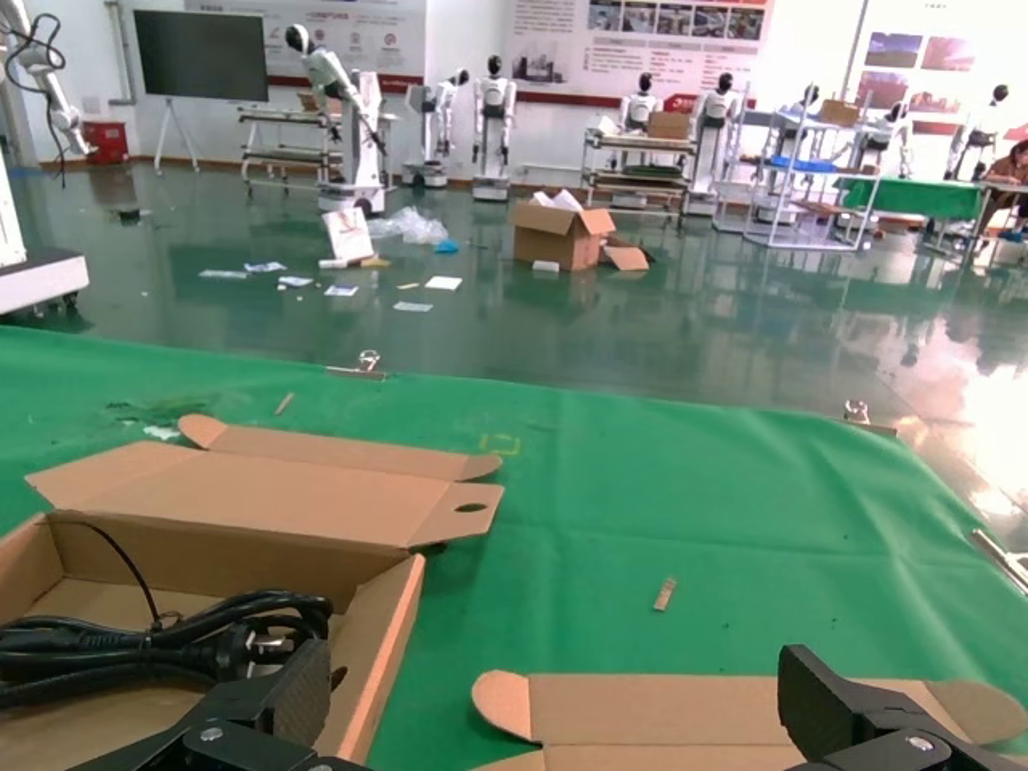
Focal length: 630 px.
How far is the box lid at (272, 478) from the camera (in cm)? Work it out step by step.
Real size: about 32.2 cm
Endpoints: (87, 457), (497, 505)
Size in the image = sqrt((497 - 87)^2 + (505 - 457)^2) = 413 px
Depth = focal length * real size / size in the image = 630 * 32.2 / 413 = 49.1 cm
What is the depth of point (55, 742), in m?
0.308
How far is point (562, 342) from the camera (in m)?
3.103
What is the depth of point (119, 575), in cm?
41.1
